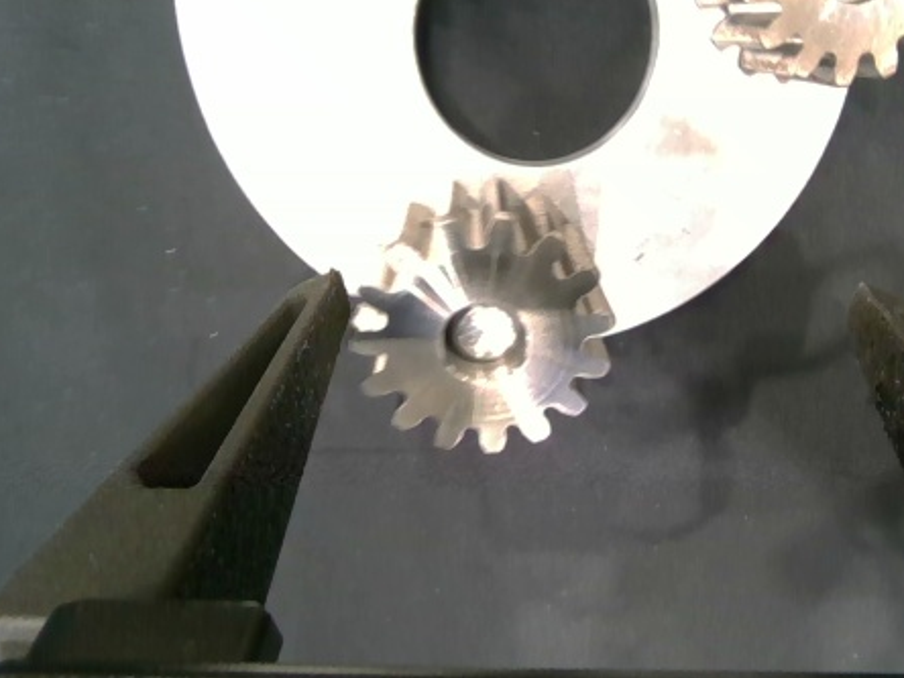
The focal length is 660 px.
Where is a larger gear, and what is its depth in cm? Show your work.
Pixel: (487, 298)
Edges: (432, 416), (556, 210)
Size in the image = √((556 - 432)² + (416 - 210)²) = 240 px
Physical size ≈ 4.2 cm
Depth = focal length × physical size / size in the image = 660 × 4.2 / 240 = 11.6 cm
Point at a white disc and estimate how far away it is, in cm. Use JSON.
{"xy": [343, 149], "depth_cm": 14.5}
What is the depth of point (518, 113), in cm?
14.9
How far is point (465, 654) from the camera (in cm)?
21.4
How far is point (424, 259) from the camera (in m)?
0.108
